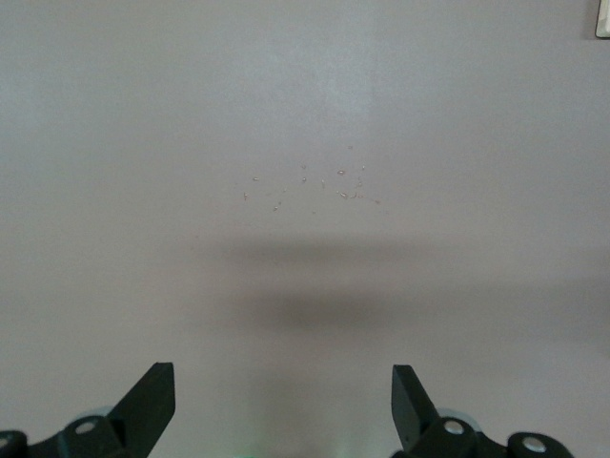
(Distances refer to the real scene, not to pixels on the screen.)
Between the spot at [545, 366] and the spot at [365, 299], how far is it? around 27.0 cm
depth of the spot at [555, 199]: around 46.3 cm
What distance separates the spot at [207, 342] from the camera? around 52.9 cm
